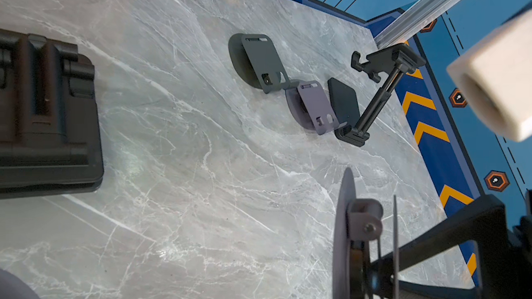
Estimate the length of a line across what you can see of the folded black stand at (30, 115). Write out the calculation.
Real size ≈ 11.0 cm
Edge pixels: (24, 33), (36, 194)
Size in the image = √((36 - 24)² + (194 - 33)²) = 161 px
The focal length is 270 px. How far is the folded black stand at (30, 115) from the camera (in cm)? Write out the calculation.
Depth = focal length · real size / size in the image = 270 · 11.0 / 161 = 18.4 cm
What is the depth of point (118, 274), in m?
0.21
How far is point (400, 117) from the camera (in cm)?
63.2
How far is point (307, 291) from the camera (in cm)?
31.5
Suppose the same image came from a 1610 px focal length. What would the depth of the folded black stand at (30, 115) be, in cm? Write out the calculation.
Depth = focal length · real size / size in the image = 1610 · 11.0 / 161 = 110.0 cm
